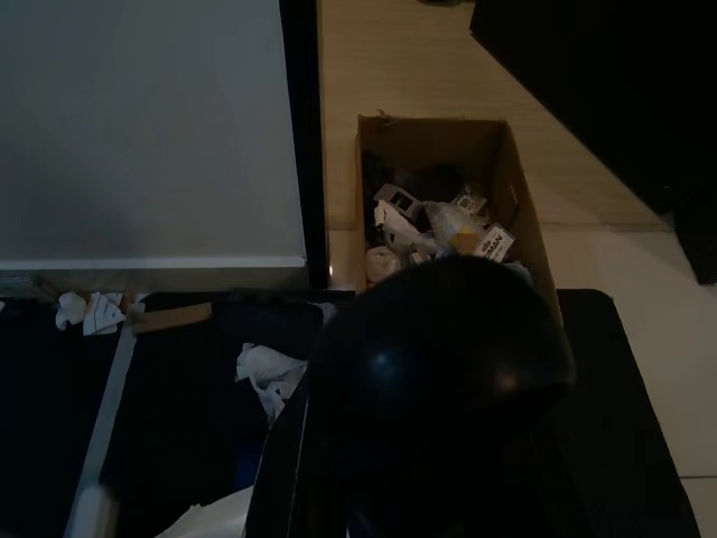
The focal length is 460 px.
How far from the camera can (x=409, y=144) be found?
851 mm

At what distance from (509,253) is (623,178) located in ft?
1.447

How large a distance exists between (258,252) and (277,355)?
16.6 centimetres

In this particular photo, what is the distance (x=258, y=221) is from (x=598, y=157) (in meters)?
0.824

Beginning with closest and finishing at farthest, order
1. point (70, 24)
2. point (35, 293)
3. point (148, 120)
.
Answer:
point (70, 24)
point (148, 120)
point (35, 293)

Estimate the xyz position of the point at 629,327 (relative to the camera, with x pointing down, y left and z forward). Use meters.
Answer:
(0.116, -0.498, 0.814)

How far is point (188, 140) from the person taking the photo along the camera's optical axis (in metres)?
0.513

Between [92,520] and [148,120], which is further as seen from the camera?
[92,520]

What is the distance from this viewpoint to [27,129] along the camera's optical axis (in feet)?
1.606

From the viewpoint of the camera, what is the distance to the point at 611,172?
40.10 inches

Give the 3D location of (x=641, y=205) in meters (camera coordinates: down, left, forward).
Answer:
(-0.128, -0.623, 0.973)

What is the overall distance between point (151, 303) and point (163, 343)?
0.080 metres

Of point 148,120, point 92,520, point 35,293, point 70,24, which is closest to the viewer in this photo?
point 70,24

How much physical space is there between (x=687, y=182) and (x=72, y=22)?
3.372 ft

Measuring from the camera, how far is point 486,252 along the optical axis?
28.36 inches

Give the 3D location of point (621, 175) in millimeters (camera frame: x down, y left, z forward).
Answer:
(-200, -595, 1001)

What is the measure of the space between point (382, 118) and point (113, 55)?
473 mm

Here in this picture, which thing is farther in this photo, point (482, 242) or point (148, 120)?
point (482, 242)

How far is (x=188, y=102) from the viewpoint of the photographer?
0.468 m

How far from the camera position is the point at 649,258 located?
89.8 cm

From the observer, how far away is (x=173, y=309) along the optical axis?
75.9 cm

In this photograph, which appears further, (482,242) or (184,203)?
(482,242)

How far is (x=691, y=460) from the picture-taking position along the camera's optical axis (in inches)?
27.04
